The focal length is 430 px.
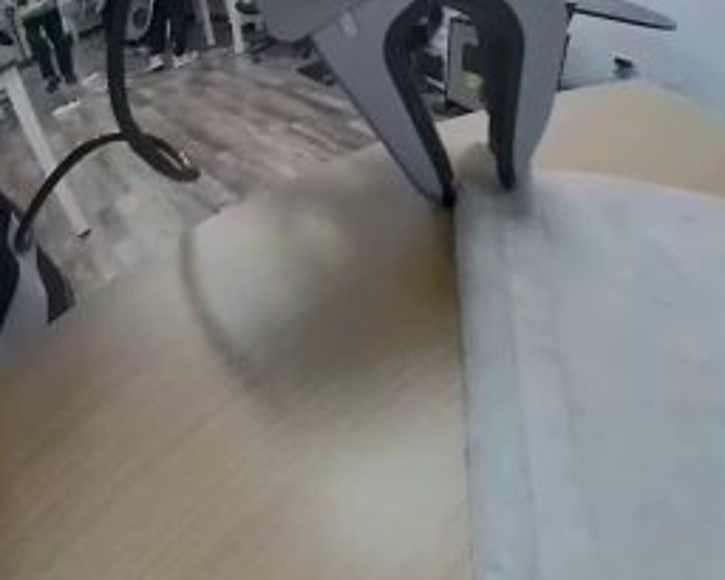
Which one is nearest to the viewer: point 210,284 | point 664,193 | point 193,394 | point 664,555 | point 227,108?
point 664,555

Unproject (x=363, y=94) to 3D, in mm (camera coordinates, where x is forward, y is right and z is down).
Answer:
(200, -3, -86)

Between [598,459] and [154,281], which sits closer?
[598,459]

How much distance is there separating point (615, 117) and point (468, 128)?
138 millimetres

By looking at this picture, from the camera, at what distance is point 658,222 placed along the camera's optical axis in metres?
0.213

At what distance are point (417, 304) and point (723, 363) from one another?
13.3cm

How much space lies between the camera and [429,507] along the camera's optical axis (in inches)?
4.50

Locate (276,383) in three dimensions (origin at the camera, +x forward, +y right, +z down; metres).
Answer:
(0.159, -0.032, 0.032)

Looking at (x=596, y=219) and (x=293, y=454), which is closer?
(x=293, y=454)

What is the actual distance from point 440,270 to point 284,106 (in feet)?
8.861

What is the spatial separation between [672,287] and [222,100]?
10.358 feet

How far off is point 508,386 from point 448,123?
0.743ft

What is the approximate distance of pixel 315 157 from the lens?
208.1 cm

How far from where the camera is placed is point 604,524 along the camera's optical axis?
0.100 m

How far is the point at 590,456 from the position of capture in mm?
119

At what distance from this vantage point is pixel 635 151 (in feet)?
0.922

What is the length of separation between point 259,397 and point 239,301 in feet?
0.175

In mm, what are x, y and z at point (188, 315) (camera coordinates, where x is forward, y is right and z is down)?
(194, -74, 8)

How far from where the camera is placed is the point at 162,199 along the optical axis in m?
2.017

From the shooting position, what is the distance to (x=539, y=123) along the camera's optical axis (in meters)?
0.197

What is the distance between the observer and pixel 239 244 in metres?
0.226

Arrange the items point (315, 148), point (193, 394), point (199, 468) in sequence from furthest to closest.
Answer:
point (315, 148)
point (193, 394)
point (199, 468)

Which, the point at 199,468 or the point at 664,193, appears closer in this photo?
the point at 199,468
